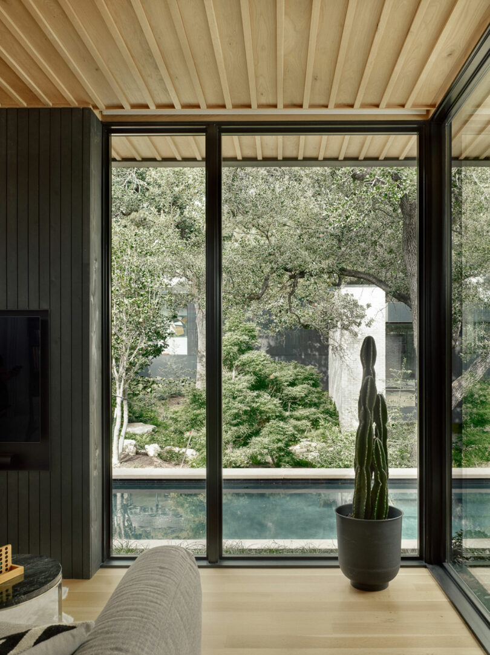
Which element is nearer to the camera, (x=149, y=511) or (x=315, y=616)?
(x=315, y=616)

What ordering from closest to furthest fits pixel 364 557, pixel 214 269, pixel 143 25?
pixel 143 25, pixel 364 557, pixel 214 269

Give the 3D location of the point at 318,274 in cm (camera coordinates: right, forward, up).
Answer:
(47, 315, 34)

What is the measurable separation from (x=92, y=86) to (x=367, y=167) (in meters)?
1.71

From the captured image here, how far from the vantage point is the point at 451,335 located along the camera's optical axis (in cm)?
281

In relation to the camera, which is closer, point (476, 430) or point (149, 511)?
point (476, 430)

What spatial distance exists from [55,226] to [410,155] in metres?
2.25

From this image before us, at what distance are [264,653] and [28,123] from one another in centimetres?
307

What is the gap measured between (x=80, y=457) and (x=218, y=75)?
2.27 meters

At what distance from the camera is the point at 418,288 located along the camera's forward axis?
123 inches

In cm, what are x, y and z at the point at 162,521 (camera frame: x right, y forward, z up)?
(-52, 310, -121)

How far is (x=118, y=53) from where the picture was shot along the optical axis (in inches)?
94.7

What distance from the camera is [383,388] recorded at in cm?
312

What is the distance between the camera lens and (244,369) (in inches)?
124

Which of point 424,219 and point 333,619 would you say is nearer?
point 333,619

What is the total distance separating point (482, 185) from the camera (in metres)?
2.34

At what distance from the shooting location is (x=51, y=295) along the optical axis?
2.95 metres

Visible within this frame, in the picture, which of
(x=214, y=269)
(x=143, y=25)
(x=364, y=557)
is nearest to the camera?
(x=143, y=25)

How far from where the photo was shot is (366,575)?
2654 mm

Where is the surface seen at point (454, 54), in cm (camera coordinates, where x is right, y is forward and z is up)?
(102, 241, 133)

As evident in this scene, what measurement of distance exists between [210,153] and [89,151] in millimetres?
737

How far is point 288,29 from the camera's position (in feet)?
7.45

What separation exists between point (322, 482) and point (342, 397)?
0.54 meters
